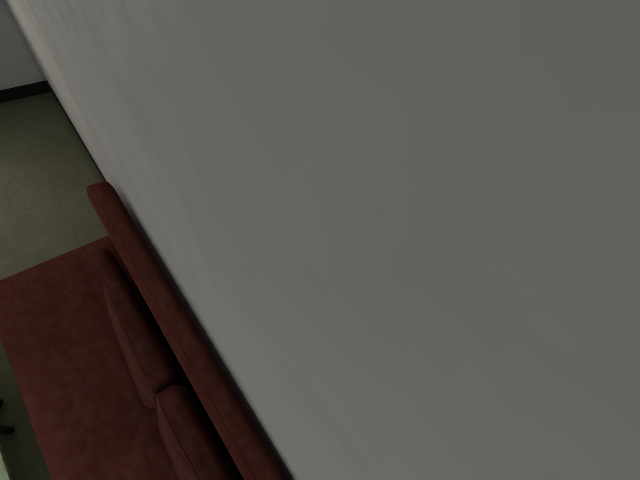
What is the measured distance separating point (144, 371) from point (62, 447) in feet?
1.833

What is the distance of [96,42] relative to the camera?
52.5cm

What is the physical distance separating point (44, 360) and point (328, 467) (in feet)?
5.297

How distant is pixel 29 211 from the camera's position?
7.596 ft

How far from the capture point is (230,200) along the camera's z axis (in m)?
0.347

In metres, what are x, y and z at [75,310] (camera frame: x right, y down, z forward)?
(-1.194, 0.344, 1.730)

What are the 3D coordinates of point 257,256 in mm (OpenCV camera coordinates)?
(-63, 17, 359)

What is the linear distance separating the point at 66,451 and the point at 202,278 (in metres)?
1.284

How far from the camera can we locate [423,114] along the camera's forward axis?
0.122 meters

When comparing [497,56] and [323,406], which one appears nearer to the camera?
[497,56]

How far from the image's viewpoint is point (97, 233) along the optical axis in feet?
7.616

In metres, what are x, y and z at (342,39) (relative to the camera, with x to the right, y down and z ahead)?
(0.009, -0.077, 0.136)

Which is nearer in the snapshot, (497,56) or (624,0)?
(624,0)

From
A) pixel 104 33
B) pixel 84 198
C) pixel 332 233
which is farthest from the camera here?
pixel 84 198

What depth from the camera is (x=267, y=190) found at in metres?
0.262

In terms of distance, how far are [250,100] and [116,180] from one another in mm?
1617

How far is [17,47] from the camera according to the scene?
2543mm

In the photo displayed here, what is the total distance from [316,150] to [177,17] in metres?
0.162

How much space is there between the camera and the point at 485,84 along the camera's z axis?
10.1 centimetres

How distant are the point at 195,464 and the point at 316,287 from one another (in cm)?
123.0

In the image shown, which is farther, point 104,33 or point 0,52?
point 0,52

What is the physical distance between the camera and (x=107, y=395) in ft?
5.151

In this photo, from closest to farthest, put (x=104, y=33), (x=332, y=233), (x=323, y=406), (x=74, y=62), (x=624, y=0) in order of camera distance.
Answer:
1. (x=624, y=0)
2. (x=332, y=233)
3. (x=323, y=406)
4. (x=104, y=33)
5. (x=74, y=62)
